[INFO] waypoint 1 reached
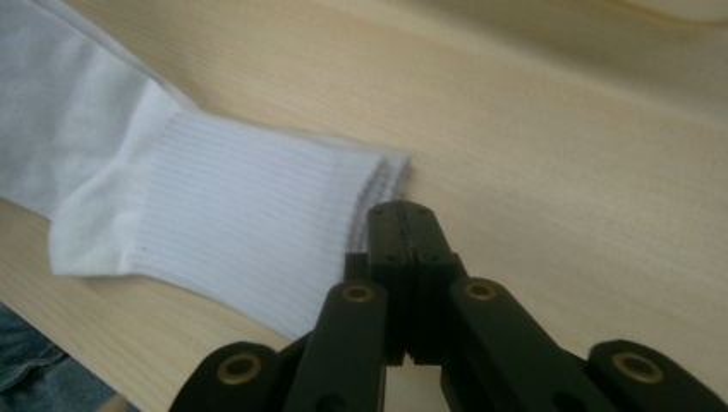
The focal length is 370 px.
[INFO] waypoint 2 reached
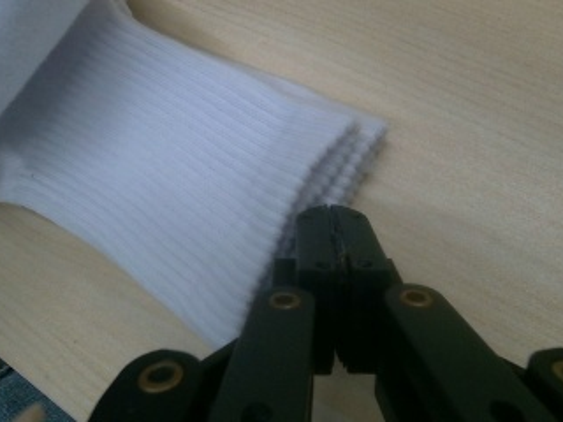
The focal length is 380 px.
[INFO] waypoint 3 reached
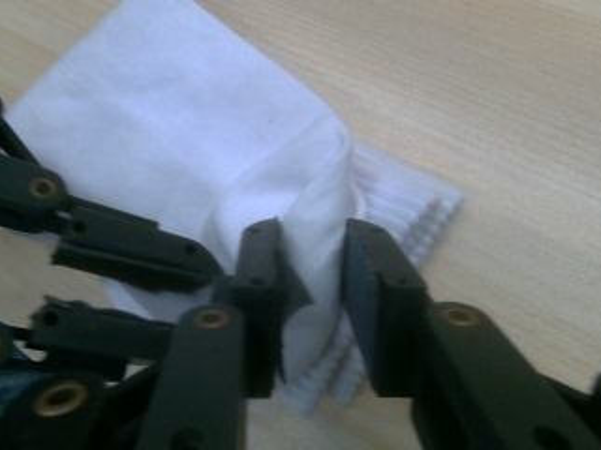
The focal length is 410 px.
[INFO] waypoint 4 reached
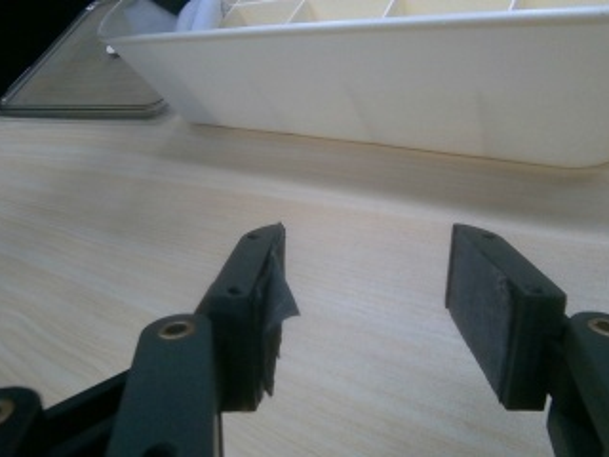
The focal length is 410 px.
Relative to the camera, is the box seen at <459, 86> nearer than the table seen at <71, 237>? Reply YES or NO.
YES
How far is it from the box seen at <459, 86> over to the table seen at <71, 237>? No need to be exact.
0.26 meters
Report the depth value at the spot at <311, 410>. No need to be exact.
0.16 meters
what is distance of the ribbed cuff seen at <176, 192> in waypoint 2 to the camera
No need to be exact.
0.10 meters
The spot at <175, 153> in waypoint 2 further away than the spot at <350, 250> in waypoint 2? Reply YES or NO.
YES
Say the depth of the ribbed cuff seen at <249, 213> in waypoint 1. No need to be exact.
0.16 meters
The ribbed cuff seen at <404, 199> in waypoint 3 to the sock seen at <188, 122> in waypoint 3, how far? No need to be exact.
0.07 meters
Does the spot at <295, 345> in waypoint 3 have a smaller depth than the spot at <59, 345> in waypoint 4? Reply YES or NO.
YES
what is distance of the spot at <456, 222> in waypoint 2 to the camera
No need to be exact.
0.11 meters
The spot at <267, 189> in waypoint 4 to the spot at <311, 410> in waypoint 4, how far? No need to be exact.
0.12 meters
